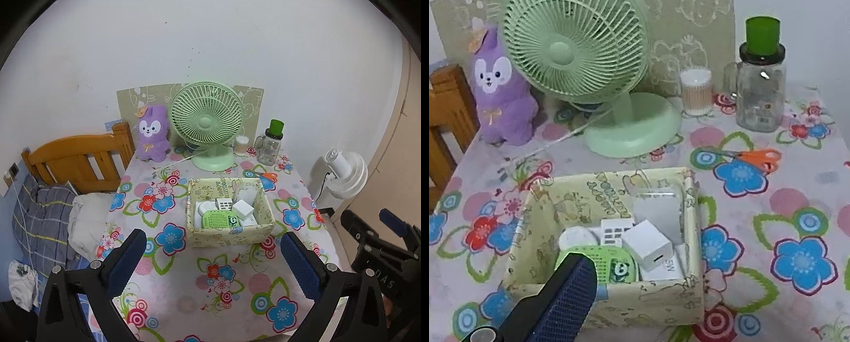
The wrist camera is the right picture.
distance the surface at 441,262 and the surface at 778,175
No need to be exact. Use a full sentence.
The distance from the surface at 441,262 to the surface at 778,175 is 21 inches.
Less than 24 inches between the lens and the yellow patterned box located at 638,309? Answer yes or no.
yes
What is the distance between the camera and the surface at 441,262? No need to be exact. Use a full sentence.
The picture puts the surface at 441,262 at a depth of 21 inches.
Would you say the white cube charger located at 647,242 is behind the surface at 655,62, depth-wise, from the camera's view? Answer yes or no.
no
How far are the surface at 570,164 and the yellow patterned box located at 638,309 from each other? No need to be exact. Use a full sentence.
The real-world distance between the surface at 570,164 and the yellow patterned box located at 638,309 is approximately 13 inches.
